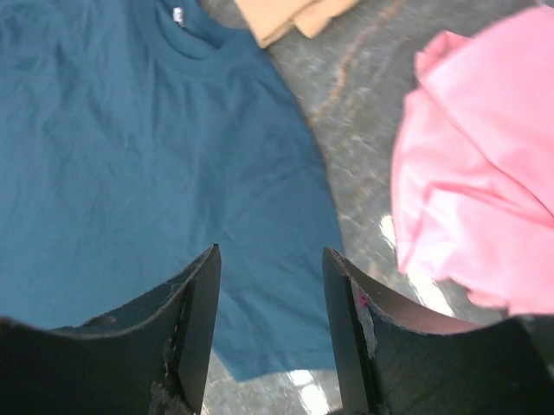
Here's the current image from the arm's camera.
is the tan shirt at <286, 15> sitting to the right of the fingers?
1) Yes 2) No
=> 1) Yes
Using the teal sleeve at <273, 307> as the anchor, which vertical direction in the image is the tan shirt at <286, 15>? Select up or down.
1) down 2) up
=> 2) up
